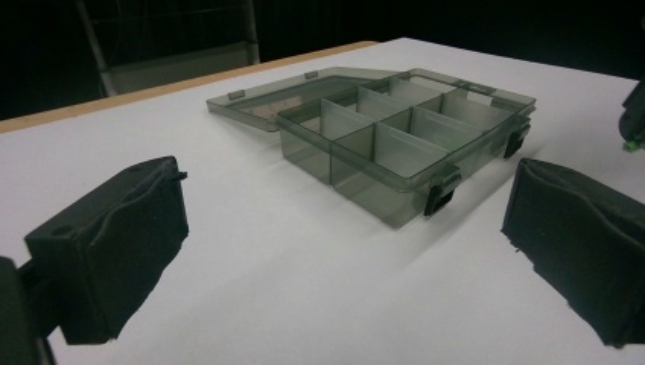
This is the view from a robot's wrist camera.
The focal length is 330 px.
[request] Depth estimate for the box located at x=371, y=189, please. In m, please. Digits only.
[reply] 0.220
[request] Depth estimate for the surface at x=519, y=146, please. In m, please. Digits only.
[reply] 0.290
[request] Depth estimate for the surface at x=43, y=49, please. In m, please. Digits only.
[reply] 1.312
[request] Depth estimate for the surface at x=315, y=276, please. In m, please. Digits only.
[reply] 0.185
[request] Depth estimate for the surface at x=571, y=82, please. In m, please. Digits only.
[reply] 0.485
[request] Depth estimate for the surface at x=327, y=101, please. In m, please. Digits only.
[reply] 0.285
